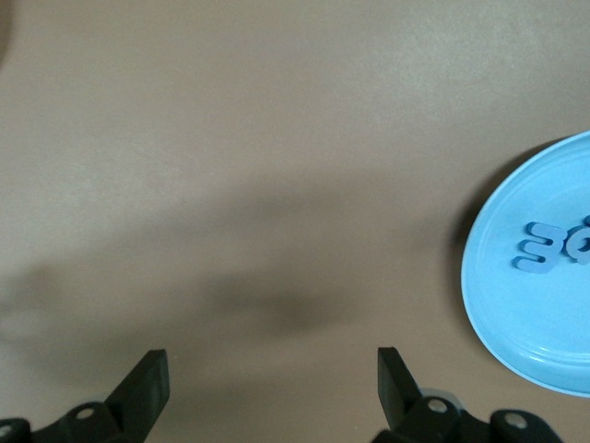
The spot at pixel (x=218, y=180) appears at a camera distance of 0.299m.
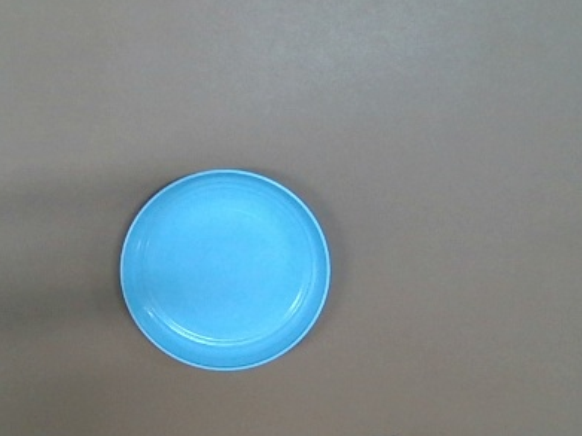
The spot at pixel (x=468, y=42) appears at a camera distance of 0.546m.
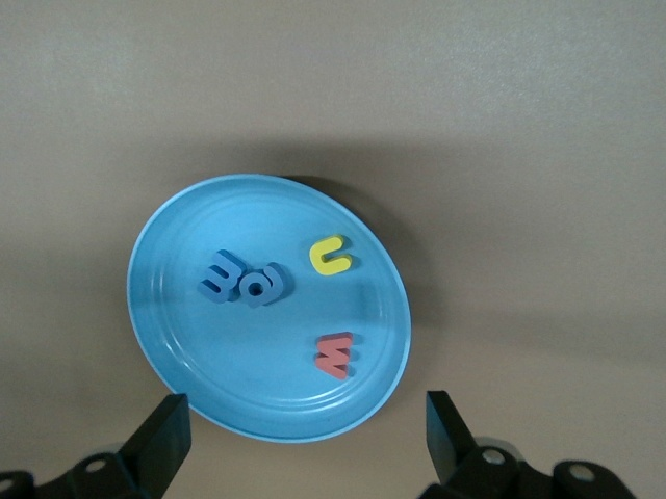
The spot at pixel (x=637, y=198) appears at a camera distance of 0.224m.
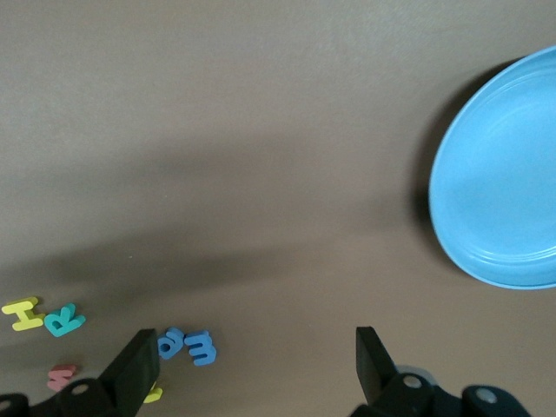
The spot at pixel (x=457, y=349) appears at a camera distance of 0.347m.
